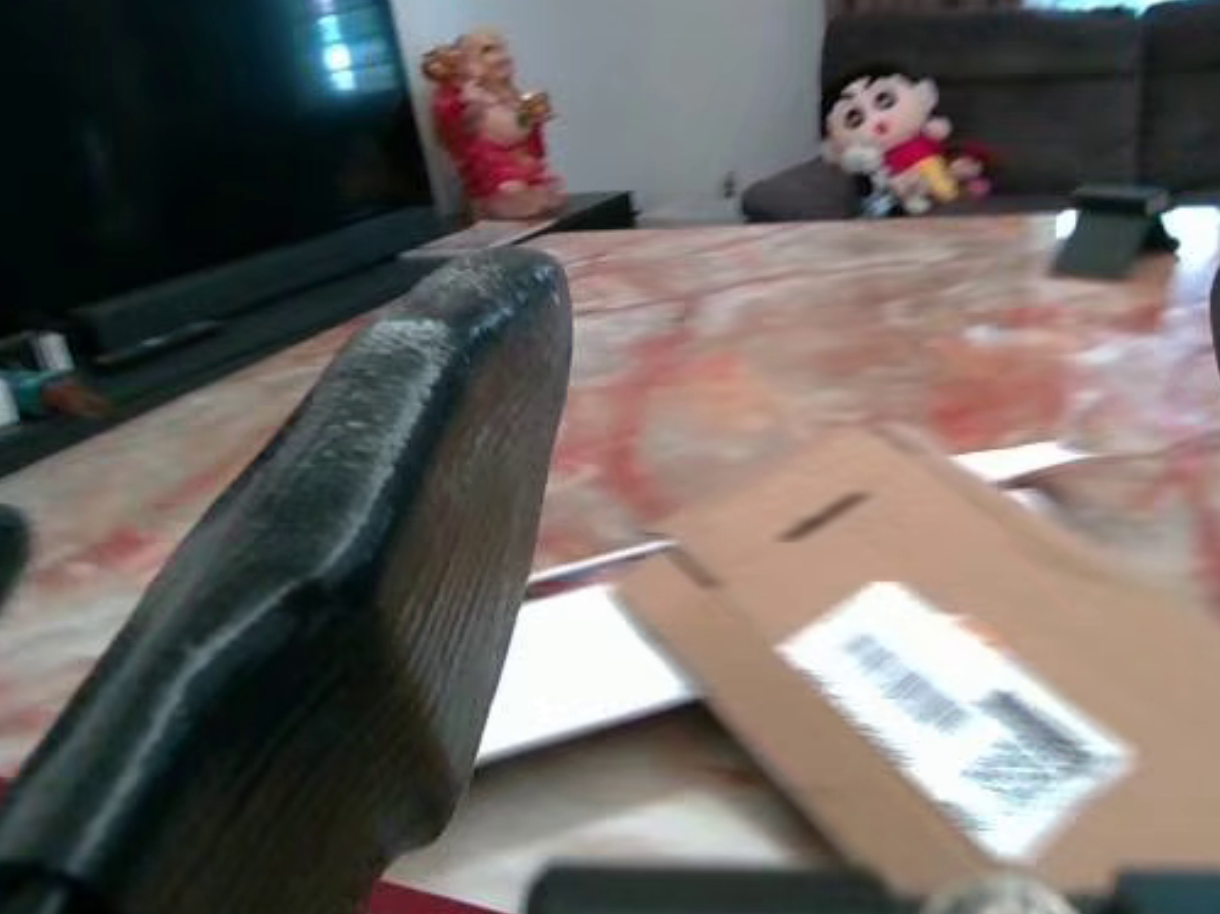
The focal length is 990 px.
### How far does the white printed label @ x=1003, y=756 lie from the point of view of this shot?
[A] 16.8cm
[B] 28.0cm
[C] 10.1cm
B

